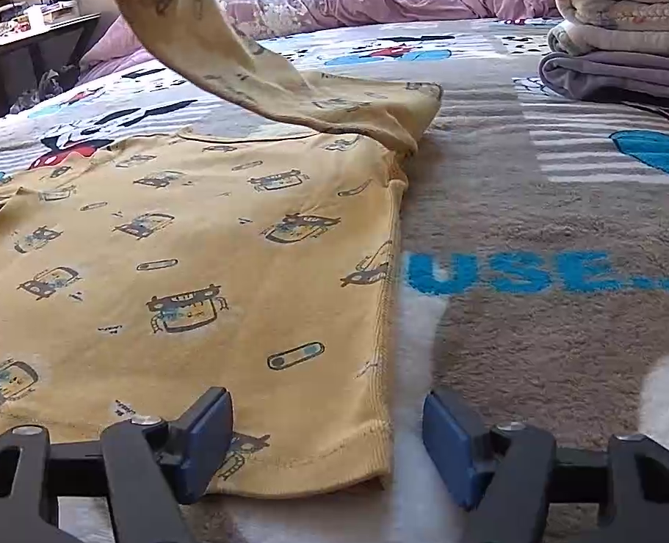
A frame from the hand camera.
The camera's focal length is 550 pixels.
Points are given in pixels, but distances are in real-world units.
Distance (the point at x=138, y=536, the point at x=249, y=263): 7.1 in
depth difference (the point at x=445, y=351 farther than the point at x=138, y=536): 4.5 in
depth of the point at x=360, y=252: 9.0 in
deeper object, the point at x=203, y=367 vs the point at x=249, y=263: the point at x=249, y=263
